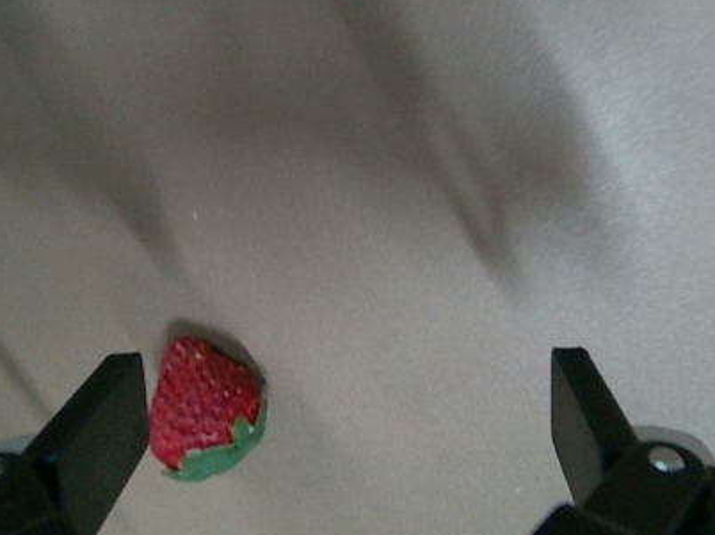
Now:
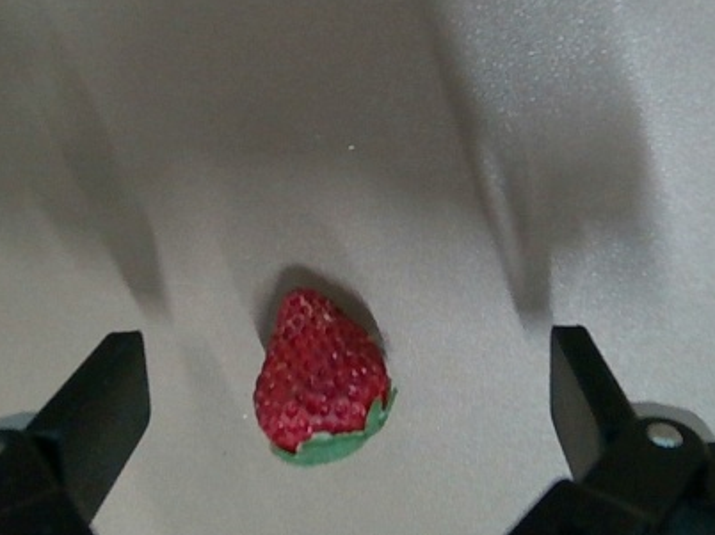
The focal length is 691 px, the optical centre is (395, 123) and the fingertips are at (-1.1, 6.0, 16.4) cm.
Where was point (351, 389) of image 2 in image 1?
[215, 410]
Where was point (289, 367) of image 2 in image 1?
[165, 400]
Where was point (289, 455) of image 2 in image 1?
[173, 472]
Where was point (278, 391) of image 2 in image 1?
[158, 421]
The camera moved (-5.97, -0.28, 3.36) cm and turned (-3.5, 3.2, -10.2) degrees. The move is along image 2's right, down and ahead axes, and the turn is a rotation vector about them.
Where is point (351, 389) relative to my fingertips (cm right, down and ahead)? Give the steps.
Same point in image 1: (215, 410)
Lens distortion: small
Corrected for the turn = (215, 410) rotated by (3.5, -3.2, 10.2) degrees = (133, 327)
Disparity in x = 133 - 351 = -218 px
Pixels from centre = 133 - 395 = -262 px
Depth = (focal length * move right - pixels from centre * move ahead) / disparity = (691 * (-5.97) - (-262) * 3.36) / (-218) = (-4125.27 - (-880.32)) / (-218) = -3244.95 / (-218) = 14.9 cm
Right of the camera = (x - centre x) * depth / focal length = (351 - 395) * 14.9 / 691 = -0.9 cm
Down from the camera = (y - centre y) * depth / focal length = (389 - 123) * 14.9 / 691 = 5.7 cm
From the fingertips = (right, down, depth) - fingertips = (-0.9, 5.7, 14.9) - (-1.1, 6.0, 16.4) = (0.2, -0.3, -1.5) cm
If I closed now, would that point be between the fingertips? yes
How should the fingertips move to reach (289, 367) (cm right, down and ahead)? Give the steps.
Same point in image 1: (165, 400)
Lens distortion: small
Corrected for the turn = (165, 400) rotated by (3.5, -3.2, 10.2) degrees = (85, 310)
Disparity in x = 85 - 289 = -204 px
Pixels from centre = 85 - 395 = -310 px
Depth = (focal length * move right - pixels from centre * move ahead) / disparity = (691 * (-5.97) - (-310) * 3.36) / (-204) = (-4125.27 - (-1041.6)) / (-204) = -3083.67 / (-204) = 15.1 cm
Right of the camera = (x - centre x) * depth / focal length = (289 - 395) * 15.1 / 691 = -2.3 cm
Down from the camera = (y - centre y) * depth / focal length = (367 - 123) * 15.1 / 691 = 5.3 cm
From the fingertips = (right, down, depth) - fingertips = (-2.3, 5.3, 15.1) - (-1.1, 6.0, 16.4) = (-1.2, -0.7, -1.3) cm
If I closed now, would that point be between the fingertips? yes
